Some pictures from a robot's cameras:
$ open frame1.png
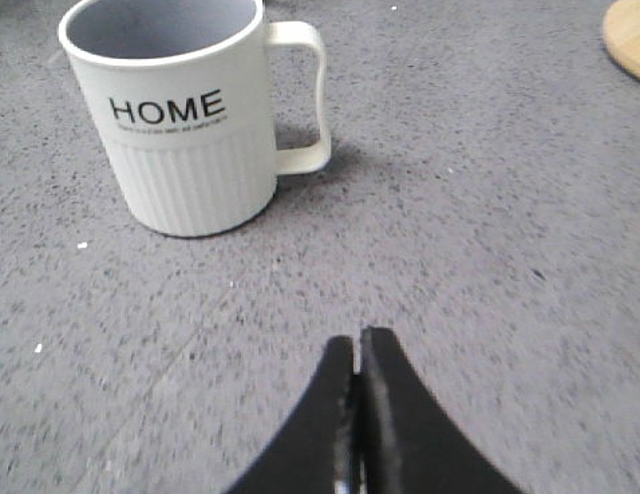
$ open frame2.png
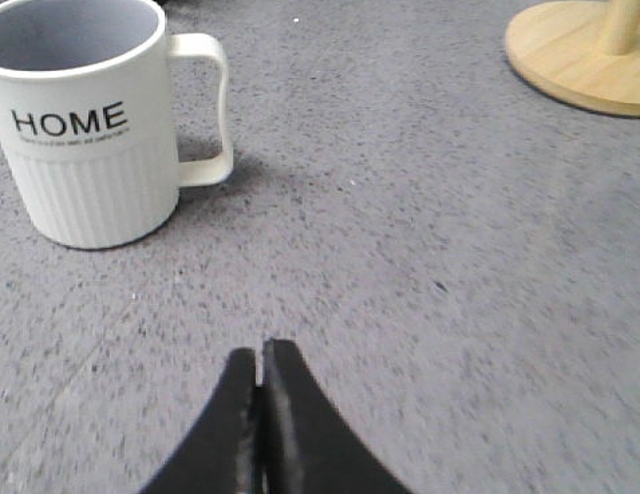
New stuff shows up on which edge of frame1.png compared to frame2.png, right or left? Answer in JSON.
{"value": "left"}
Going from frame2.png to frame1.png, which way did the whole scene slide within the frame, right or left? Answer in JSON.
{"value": "right"}
